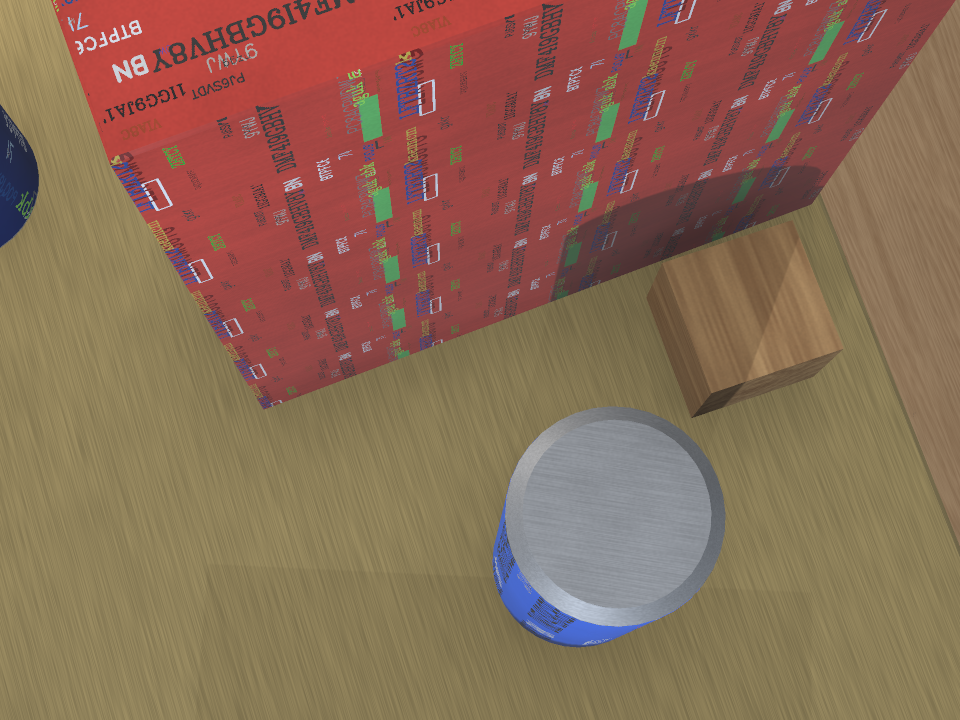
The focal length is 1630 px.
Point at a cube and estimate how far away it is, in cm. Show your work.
Location: (742, 318)
Opposite edges: (665, 346), (819, 289)
Size in pixels = √((819 − 665)² + (346 − 289)²) = 164 px
Real size ≈ 5.4 cm
Distance from the camera = focal length × real size / size in pixels = 1630 × 5.4 / 164 = 53.7 cm
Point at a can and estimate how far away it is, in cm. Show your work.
Location: (606, 526)
Opposite edges: (504, 503), (717, 557)
Size in pixels = √((717 − 504)² + (557 − 503)²) = 220 px
Real size ≈ 5.2 cm
Distance from the camera = focal length × real size / size in pixels = 1630 × 5.2 / 220 = 38.5 cm
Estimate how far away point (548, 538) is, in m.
0.386
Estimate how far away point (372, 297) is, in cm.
44.5
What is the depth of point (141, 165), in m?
0.297
